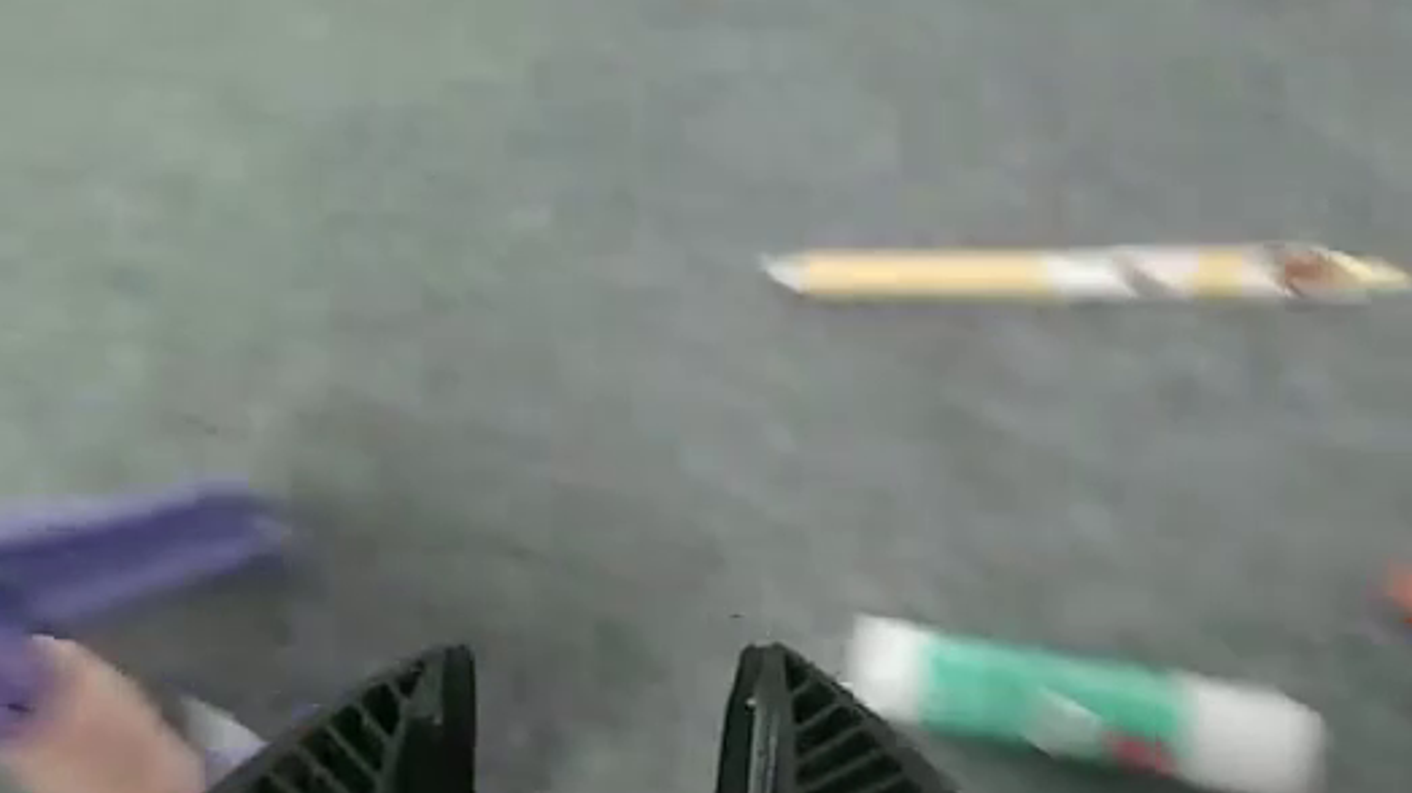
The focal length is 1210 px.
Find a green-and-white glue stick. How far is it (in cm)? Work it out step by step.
Location: (1232, 740)
Edge pixels: (1076, 757), (1098, 660)
Span in the image = √((1098 - 1076)² + (757 - 660)²) = 99 px
Physical span ≈ 2.0 cm
Depth = focal length × physical span / span in the image = 1210 × 2.0 / 99 = 24.4 cm
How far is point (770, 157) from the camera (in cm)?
34.9
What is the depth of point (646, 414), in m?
0.31
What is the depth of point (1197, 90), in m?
0.33
